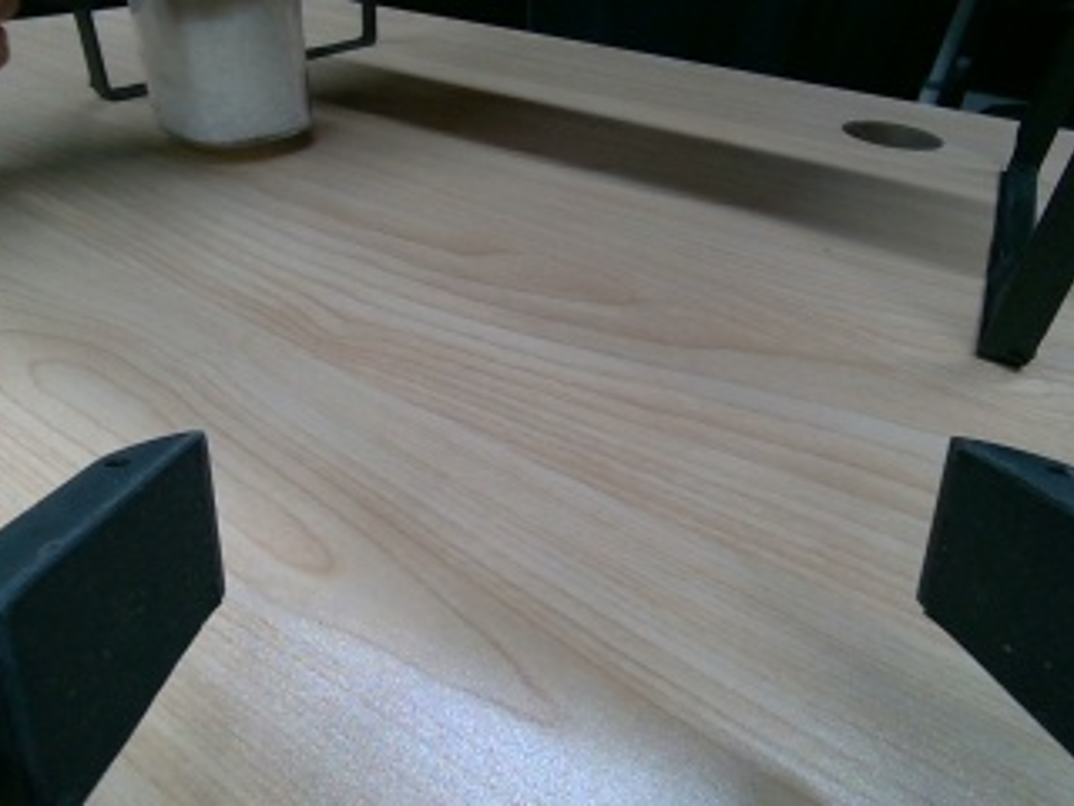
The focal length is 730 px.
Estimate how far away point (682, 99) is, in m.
0.555
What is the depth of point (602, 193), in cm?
38.4
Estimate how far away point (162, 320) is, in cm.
26.3
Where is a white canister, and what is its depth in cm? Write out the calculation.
Location: (223, 45)
Edges: (149, 73), (303, 73)
Apparent size = 303 - 149 = 154 px
Actual size ≈ 8.0 cm
Depth = focal length · actual size / apparent size = 730 · 8.0 / 154 = 37.9 cm
